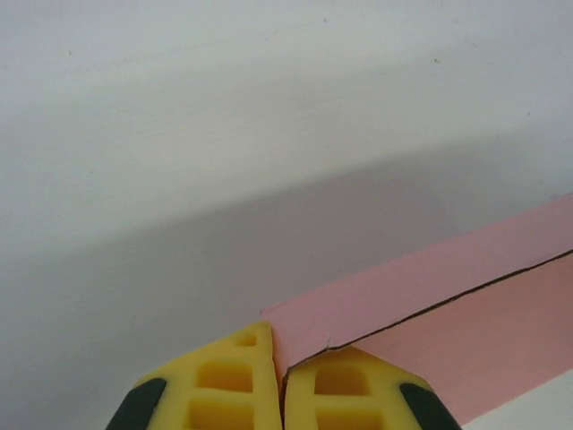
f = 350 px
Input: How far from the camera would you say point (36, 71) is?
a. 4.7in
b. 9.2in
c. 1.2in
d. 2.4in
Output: b.
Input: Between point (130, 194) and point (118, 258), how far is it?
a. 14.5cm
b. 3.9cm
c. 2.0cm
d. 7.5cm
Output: b.
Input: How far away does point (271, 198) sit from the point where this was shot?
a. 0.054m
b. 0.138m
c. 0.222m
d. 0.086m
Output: c.
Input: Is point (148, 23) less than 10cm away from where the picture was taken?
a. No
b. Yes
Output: a.
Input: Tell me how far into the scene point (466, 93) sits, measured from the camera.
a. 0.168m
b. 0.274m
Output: b.
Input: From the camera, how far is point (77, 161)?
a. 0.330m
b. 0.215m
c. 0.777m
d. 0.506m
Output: b.
